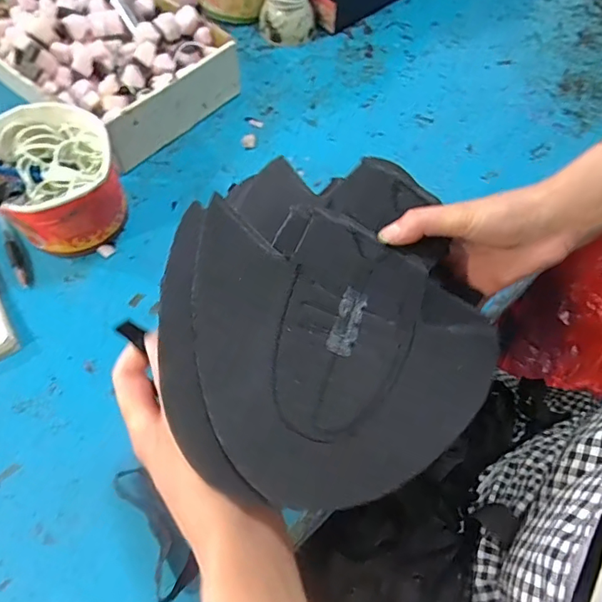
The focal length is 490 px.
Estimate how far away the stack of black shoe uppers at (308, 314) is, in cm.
31.6
